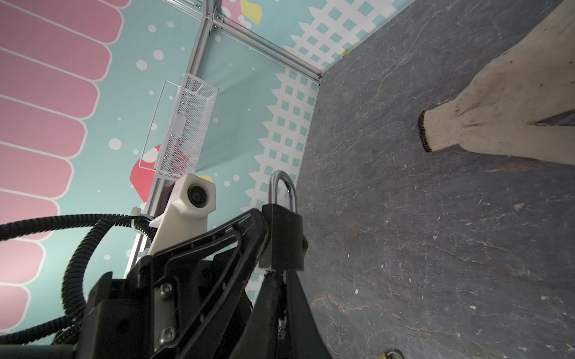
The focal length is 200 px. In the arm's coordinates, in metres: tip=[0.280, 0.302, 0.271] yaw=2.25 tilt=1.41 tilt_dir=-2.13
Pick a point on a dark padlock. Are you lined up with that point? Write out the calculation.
Dark padlock: at (282, 256)
Spot straight below the gripper: (280, 286)
Offset right in the picture: about 0.010 m
Offset up in the picture: about 0.010 m
Picture right, in the arm's axes = (cos(yaw), sin(yaw)) = (cos(2.25), sin(2.25)) = (-0.628, 0.778)
Picture up, in the arm's axes = (-sin(yaw), cos(yaw)) = (-0.778, -0.628)
Move = offset right * picture right + offset up * picture up = 0.010 * (-0.628, 0.778) + 0.010 * (-0.778, -0.628) = (-0.014, 0.002) m
Target = tip + move = (0.280, 0.302) + (-0.014, 0.002) = (0.266, 0.304) m
Distance to move = sqrt((-0.014)^2 + 0.002^2) = 0.014 m
Lined up (within 0.02 m)? 0.014 < 0.02, so yes
